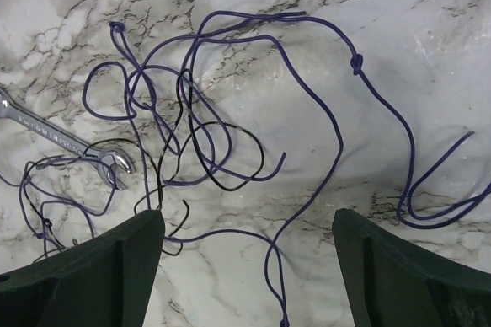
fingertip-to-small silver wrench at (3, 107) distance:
242 mm.
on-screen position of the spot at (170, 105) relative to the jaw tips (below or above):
Above.
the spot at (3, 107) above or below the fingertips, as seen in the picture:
Above.
